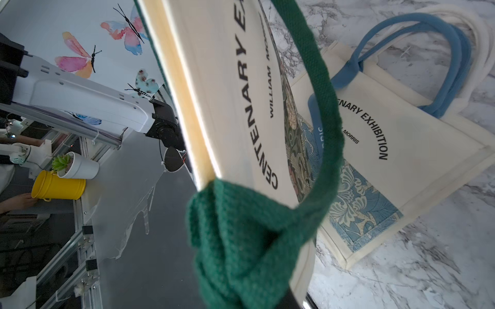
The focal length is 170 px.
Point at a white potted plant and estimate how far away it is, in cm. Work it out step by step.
Pixel: (71, 165)
Edge pixels: (75, 178), (76, 153)
Apparent size = √((76 − 75)² + (178 − 153)²) = 25 px
True size ≈ 8.8 cm
Distance from the camera = focal length × true size ÷ apparent size = 170 × 8.8 ÷ 25 = 59.8 cm
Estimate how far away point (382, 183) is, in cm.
31.3
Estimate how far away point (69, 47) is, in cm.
48.8
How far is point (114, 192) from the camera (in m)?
0.62
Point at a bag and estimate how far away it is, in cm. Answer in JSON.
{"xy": [413, 156], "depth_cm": 30.9}
